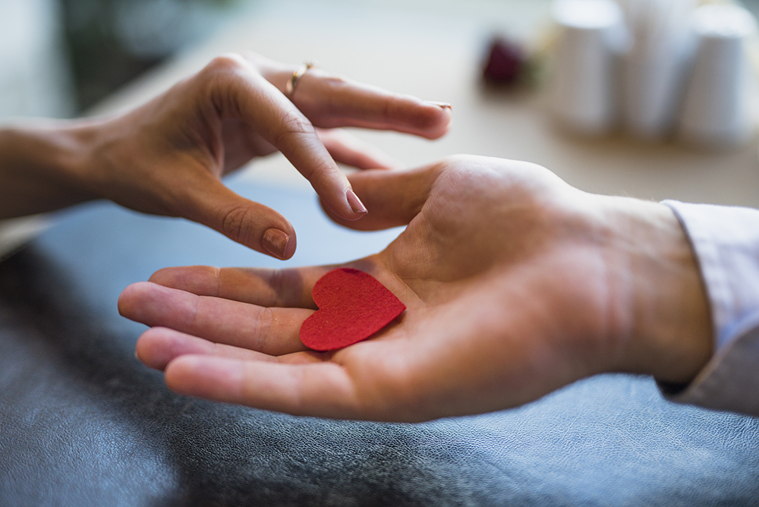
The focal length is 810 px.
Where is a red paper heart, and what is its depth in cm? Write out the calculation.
Pixel: (348, 310)
Edges: (300, 335), (387, 289)
Span in pixels = √((387 - 300)² + (335 - 289)²) = 98 px
Actual span ≈ 2.8 cm
Depth = focal length × actual span / span in pixels = 810 × 2.8 / 98 = 23.1 cm
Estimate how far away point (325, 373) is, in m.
0.204
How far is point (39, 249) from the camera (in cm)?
30.3
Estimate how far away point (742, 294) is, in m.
0.202
